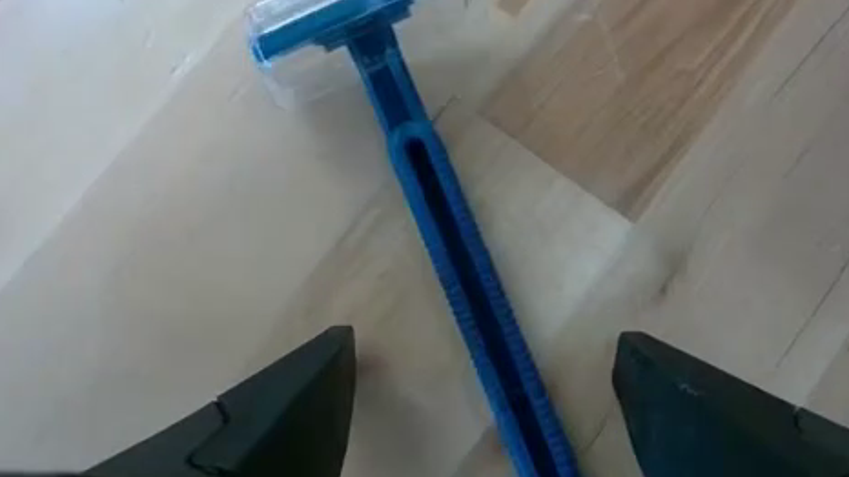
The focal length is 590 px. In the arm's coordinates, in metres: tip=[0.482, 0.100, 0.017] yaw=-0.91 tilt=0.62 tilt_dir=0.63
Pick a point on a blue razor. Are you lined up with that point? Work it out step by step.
Blue razor: at (450, 277)
Where the gripper would land if lowered straight down: (489, 366)
Error right in the picture ≈ -0.007 m
Error up in the picture ≈ 0.016 m
Picture right, in the arm's axes = (cos(yaw), sin(yaw)) = (cos(-0.91), sin(-0.91)) = (0.614, -0.790)
Picture up, in the arm's axes = (-sin(yaw), cos(yaw)) = (0.790, 0.614)
Move = error right × picture right + error up × picture up = -0.007 × (0.614, -0.790) + 0.016 × (0.790, 0.614) = (0.008, 0.015) m
New position = tip + move = (0.482, 0.100) + (0.008, 0.015) = (0.490, 0.115) m
Distance to move = √(0.008² + 0.015²) = 0.017 m
Lined up (within 0.02 m)? 0.017 < 0.02, so yes
